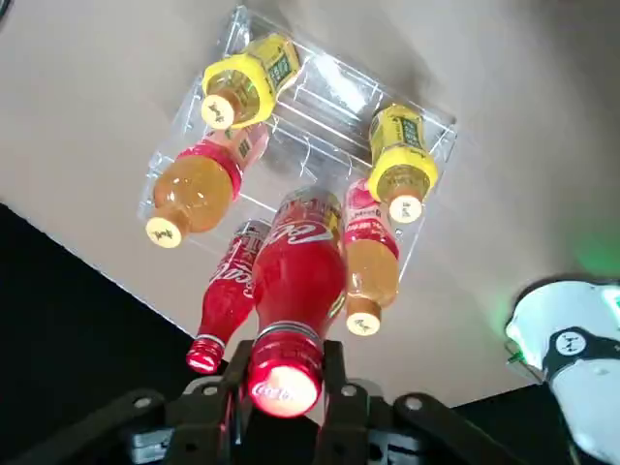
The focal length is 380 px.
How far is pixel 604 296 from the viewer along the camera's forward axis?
23.16 inches

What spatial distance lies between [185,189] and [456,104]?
14.34 inches

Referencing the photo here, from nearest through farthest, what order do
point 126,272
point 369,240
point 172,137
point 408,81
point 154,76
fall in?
point 369,240 < point 408,81 < point 154,76 < point 172,137 < point 126,272

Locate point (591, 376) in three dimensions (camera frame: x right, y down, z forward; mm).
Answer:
(373, 185, 497)

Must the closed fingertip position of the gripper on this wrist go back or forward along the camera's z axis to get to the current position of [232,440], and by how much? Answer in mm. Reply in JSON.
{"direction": "back", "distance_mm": 42}

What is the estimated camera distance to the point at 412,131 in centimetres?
42.4

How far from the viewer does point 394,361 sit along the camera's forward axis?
2.660 feet

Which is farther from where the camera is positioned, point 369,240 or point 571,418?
point 571,418

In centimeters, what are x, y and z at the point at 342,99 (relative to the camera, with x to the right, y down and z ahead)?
(4.1, -18.6, 50.3)

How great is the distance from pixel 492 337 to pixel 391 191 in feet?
1.714

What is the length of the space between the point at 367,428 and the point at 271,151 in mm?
508

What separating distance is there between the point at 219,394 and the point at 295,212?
128mm

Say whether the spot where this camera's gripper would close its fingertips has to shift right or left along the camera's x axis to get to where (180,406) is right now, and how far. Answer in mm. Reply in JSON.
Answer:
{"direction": "left", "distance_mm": 27}

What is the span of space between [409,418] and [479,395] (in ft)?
2.877

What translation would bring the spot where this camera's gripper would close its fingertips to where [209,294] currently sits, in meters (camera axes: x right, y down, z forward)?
(-0.089, 0.003, 0.203)

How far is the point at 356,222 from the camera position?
40.5cm

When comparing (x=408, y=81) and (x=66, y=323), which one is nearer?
(x=408, y=81)

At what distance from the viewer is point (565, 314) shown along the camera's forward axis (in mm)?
577

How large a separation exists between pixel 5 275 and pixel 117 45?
0.471m

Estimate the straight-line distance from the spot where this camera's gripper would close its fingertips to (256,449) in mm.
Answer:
865

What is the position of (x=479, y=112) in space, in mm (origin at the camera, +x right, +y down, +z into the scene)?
(218, -163, 486)

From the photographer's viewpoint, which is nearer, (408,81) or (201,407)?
(201,407)

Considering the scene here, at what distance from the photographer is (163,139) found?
578 millimetres

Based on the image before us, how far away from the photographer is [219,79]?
327 mm

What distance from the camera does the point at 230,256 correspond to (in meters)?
0.395

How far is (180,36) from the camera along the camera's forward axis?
1.589ft

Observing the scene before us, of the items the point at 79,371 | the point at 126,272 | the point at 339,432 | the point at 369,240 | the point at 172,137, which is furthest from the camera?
the point at 126,272
